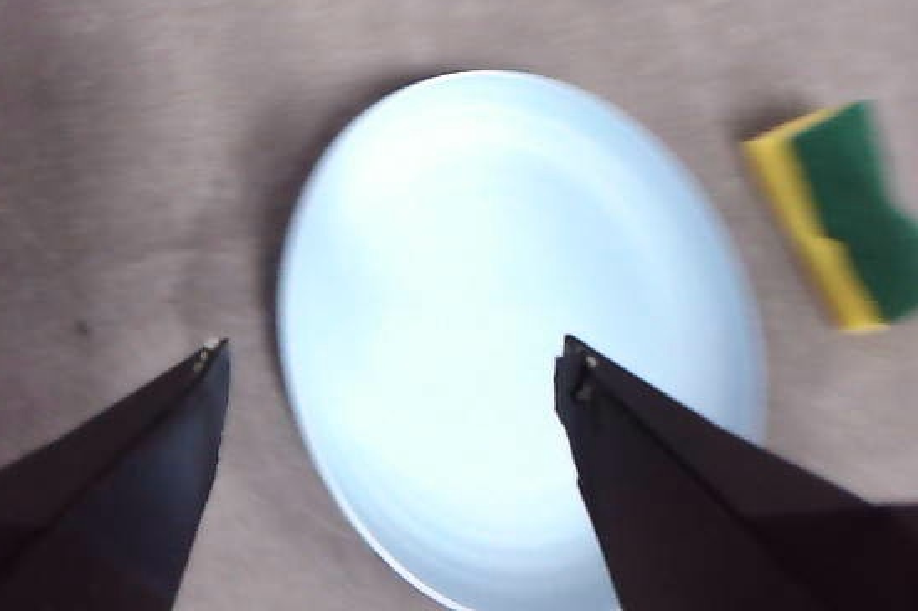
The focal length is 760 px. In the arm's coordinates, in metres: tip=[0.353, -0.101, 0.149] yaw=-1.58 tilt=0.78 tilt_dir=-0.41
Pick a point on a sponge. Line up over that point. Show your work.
Sponge: at (820, 163)
Where the gripper would land: (244, 424)
Gap right in the image: about 0.269 m
Gap up in the image: about 0.127 m
Image right, in the arm's axes = (cos(yaw), sin(yaw)) = (cos(-1.58), sin(-1.58)) = (-0.009, -1.000)
Image up, in the arm's axes = (-sin(yaw), cos(yaw)) = (1.000, -0.009)
Move = gap right * image right + gap up * image up = 0.269 * (-0.009, -1.000) + 0.127 * (1.000, -0.009) = (0.125, -0.270) m
New position = tip + move = (0.353, -0.101) + (0.125, -0.270) = (0.478, -0.371) m
Distance to move = sqrt(0.125^2 + (-0.270)^2) = 0.298 m
Lined up already (within 0.02 m)? 0.298 >= 0.02, so no
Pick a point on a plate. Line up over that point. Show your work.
Plate: at (488, 216)
Where the gripper would land: (244, 424)
Gap right in the image: about 0.095 m
Gap up in the image: about 0.085 m
Image right, in the arm's axes = (cos(yaw), sin(yaw)) = (cos(-1.58), sin(-1.58)) = (-0.009, -1.000)
Image up, in the arm's axes = (-sin(yaw), cos(yaw)) = (1.000, -0.009)
Move = gap right * image right + gap up * image up = 0.095 * (-0.009, -1.000) + 0.085 * (1.000, -0.009) = (0.084, -0.096) m
New position = tip + move = (0.353, -0.101) + (0.084, -0.096) = (0.437, -0.197) m
Distance to move = sqrt(0.084^2 + (-0.096)^2) = 0.128 m
Lined up already (within 0.02 m)? 0.128 >= 0.02, so no
